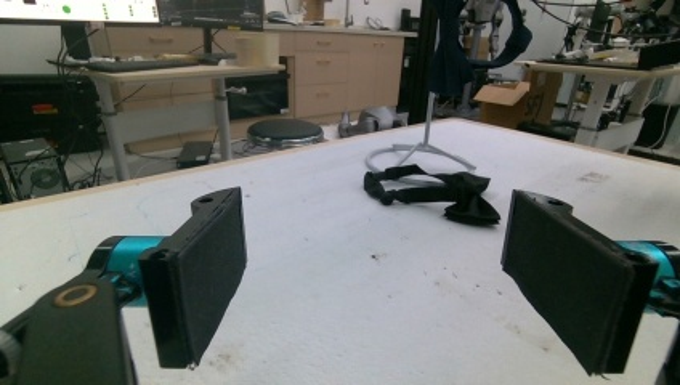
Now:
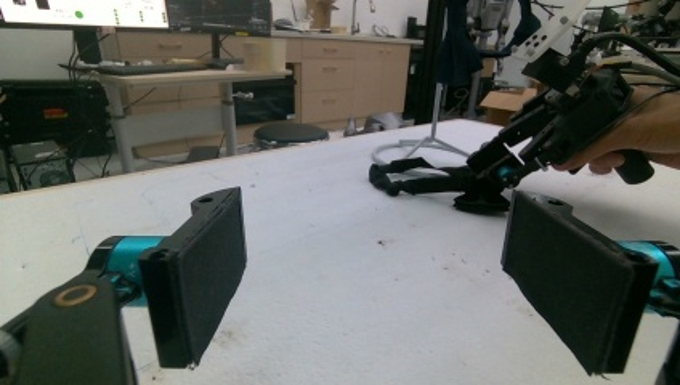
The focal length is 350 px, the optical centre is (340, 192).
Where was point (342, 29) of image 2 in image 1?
[335, 22]
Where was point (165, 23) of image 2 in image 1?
[156, 17]
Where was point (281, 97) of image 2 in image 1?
[274, 90]
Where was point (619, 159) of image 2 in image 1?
moved
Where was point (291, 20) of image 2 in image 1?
[283, 12]
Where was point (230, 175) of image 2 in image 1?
[224, 184]
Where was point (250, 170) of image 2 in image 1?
[245, 179]
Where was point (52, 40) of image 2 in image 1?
[39, 36]
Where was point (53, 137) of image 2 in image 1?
[43, 133]
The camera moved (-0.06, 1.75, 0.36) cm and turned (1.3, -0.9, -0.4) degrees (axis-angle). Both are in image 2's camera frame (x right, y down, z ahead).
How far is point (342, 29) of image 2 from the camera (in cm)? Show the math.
Match in image 1: (335, 22)
Lens distortion: small
Without the rotation = (335, 22) rotated by (-1.3, 0.9, 0.4) degrees = (342, 32)
Shift in y = 32 - 29 = 3 px, too small to triangulate
Estimated depth: about 321.5 cm
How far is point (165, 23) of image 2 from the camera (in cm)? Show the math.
Match in image 1: (156, 17)
Lens distortion: small
Without the rotation = (156, 17) rotated by (-1.3, 0.9, 0.4) degrees = (166, 27)
Shift in y = 27 - 23 = 4 px, too small to triangulate
Estimated depth: about 155.7 cm
